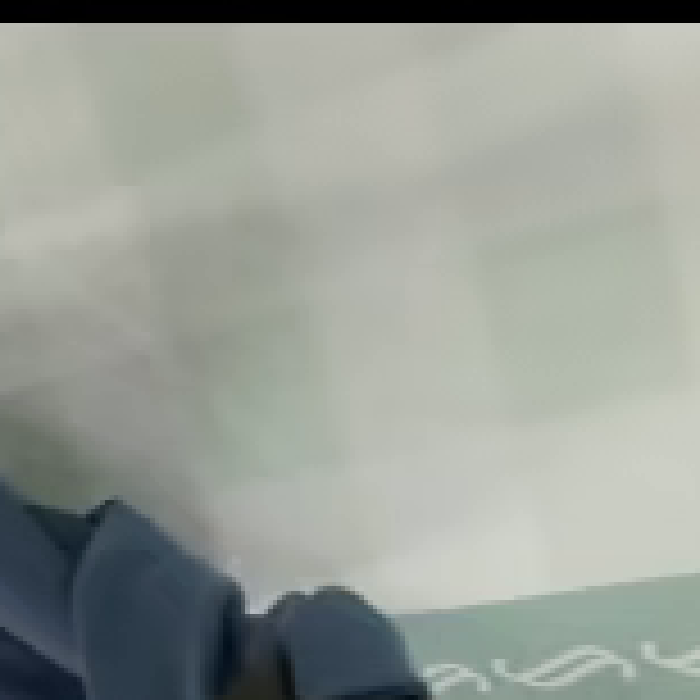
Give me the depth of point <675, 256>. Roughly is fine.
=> 0.22 m
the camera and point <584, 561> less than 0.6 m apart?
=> yep
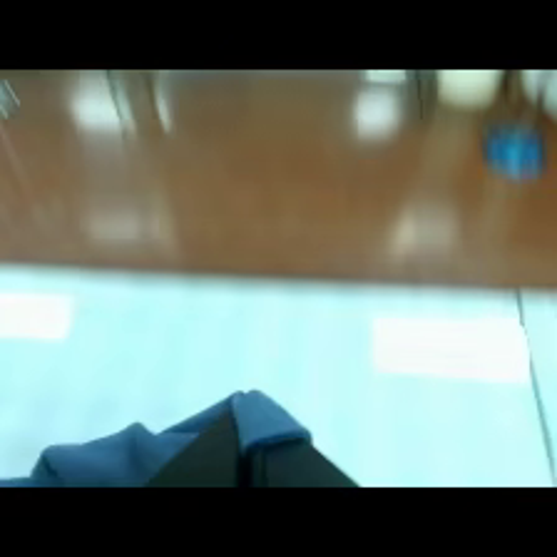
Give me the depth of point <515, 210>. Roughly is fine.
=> 0.93 m
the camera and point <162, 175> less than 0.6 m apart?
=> nope
